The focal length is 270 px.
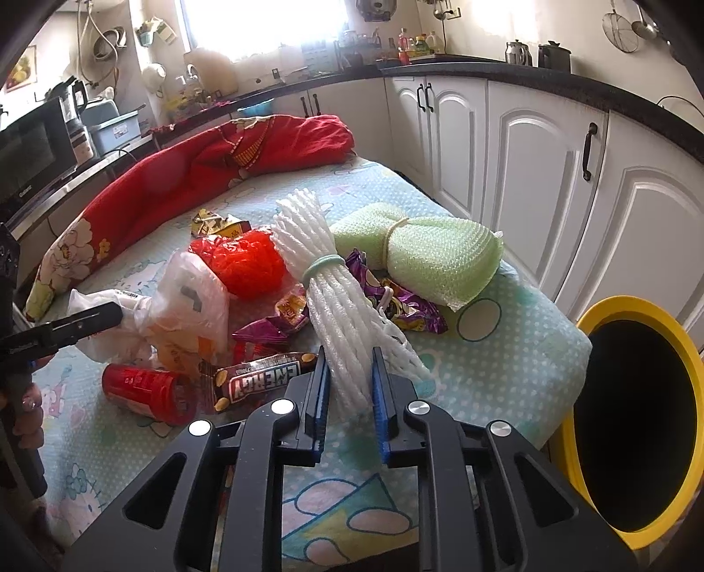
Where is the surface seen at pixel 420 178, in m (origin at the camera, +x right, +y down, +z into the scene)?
(0.355, -0.551, 1.242)

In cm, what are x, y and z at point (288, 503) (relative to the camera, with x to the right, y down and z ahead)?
(-3.0, 10.6, 10.0)

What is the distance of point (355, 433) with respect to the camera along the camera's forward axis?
12.4 cm

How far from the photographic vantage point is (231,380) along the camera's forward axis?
12.2 centimetres

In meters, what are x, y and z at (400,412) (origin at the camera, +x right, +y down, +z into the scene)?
(0.016, 0.040, 0.080)

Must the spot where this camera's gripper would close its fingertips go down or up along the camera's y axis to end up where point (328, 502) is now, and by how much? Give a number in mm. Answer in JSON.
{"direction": "down", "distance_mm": 66}

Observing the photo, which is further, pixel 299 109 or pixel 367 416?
pixel 299 109

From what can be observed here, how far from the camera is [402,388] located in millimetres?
93

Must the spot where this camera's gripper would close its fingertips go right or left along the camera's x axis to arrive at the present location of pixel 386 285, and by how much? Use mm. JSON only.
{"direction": "right", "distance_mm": 23}

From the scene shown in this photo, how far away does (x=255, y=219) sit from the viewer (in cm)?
30.1

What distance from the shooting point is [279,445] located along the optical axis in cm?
6.6

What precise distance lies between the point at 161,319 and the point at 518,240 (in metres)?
0.843

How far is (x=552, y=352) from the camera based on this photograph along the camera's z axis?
12.8 cm

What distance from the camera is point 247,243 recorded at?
18.7cm

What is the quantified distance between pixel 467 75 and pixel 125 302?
0.930m

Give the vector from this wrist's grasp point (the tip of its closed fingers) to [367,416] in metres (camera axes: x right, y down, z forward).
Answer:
(0.008, 0.030, 0.000)

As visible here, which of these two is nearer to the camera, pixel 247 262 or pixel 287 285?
pixel 247 262

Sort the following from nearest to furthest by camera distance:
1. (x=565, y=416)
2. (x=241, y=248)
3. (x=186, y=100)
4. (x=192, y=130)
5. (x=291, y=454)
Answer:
(x=291, y=454) < (x=565, y=416) < (x=241, y=248) < (x=192, y=130) < (x=186, y=100)

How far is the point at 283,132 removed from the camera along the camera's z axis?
1.320 ft

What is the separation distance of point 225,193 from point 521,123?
69.7 centimetres

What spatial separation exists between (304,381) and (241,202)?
337 mm

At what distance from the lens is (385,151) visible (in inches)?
55.55

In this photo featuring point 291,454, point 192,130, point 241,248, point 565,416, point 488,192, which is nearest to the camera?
point 291,454

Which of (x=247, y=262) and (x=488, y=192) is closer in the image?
(x=247, y=262)

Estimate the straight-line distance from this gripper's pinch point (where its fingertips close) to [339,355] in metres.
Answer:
0.020

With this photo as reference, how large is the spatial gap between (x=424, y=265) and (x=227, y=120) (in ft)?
4.699

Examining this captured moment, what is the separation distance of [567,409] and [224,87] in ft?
6.881
